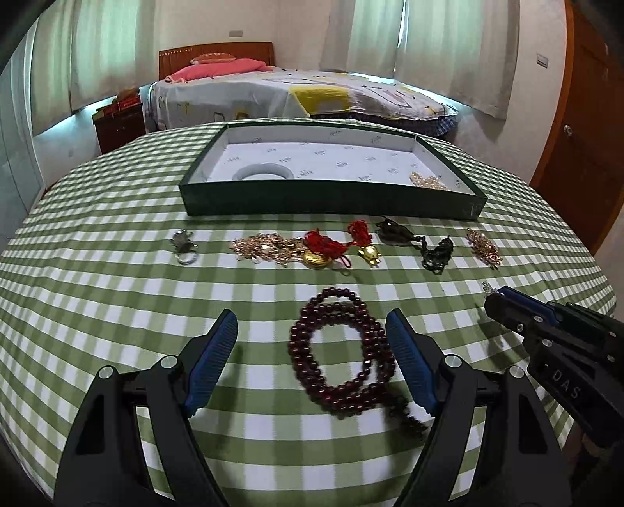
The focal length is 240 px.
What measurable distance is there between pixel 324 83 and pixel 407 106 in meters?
0.503

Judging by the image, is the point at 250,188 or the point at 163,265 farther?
the point at 250,188

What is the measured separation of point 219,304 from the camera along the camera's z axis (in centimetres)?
14.6

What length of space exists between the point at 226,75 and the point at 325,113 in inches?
63.35

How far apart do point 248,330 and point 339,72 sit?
2.279 m

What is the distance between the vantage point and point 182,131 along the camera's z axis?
409 millimetres

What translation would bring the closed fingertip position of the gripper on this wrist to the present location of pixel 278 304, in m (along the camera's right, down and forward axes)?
(-0.022, -0.001, 0.020)

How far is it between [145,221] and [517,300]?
331 mm

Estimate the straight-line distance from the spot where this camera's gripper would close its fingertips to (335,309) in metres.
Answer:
0.020

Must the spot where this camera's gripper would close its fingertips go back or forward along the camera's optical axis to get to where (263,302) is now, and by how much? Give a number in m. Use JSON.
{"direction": "forward", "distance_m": 0.020}

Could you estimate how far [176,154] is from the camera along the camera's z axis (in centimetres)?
32.7

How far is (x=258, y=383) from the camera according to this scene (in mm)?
113

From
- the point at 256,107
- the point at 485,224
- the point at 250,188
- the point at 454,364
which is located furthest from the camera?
the point at 256,107

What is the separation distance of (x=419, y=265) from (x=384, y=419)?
0.413 ft

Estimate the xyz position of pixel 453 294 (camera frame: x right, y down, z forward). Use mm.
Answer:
(112, 34, 165)

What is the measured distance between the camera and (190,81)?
132.0 cm

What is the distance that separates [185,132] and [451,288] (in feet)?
1.696

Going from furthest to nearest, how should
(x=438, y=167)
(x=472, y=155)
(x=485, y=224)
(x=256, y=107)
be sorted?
(x=472, y=155) > (x=256, y=107) > (x=438, y=167) > (x=485, y=224)

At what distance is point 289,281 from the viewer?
165 millimetres

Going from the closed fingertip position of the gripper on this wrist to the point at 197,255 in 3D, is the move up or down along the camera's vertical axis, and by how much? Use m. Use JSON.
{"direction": "up", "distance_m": 0.032}

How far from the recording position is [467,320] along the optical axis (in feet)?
0.484

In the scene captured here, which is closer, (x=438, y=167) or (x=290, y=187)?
(x=290, y=187)

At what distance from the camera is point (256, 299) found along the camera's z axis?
0.152 meters

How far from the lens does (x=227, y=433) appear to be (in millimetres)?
90

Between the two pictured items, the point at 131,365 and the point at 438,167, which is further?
the point at 438,167

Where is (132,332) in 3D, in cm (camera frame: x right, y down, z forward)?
(-12.0, 5.3, 12.0)

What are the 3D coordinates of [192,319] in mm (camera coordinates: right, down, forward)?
(-77, 43, 135)
